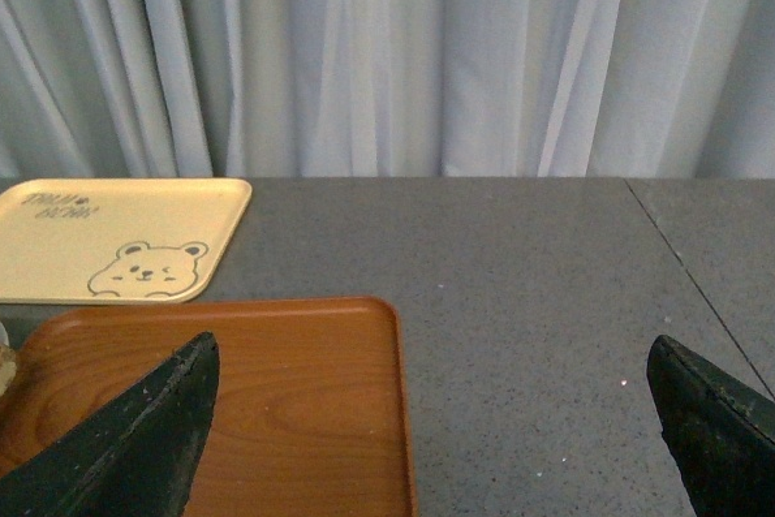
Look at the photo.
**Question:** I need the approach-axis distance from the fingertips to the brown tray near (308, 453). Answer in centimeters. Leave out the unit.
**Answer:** 15.1

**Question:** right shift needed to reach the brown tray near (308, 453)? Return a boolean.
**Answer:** False

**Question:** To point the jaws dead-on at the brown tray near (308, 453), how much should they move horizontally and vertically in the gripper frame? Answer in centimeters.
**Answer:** left by 6.4, then down by 23.4

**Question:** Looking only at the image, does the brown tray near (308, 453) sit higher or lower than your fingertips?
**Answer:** Lower

